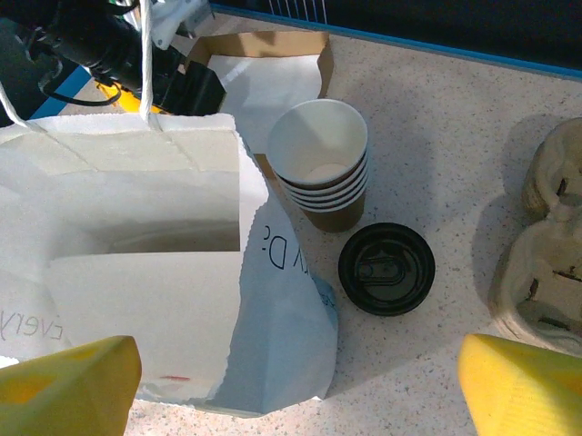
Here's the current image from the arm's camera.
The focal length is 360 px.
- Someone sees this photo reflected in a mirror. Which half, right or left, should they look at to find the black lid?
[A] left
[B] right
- A
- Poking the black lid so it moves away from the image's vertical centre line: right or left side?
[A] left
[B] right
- A
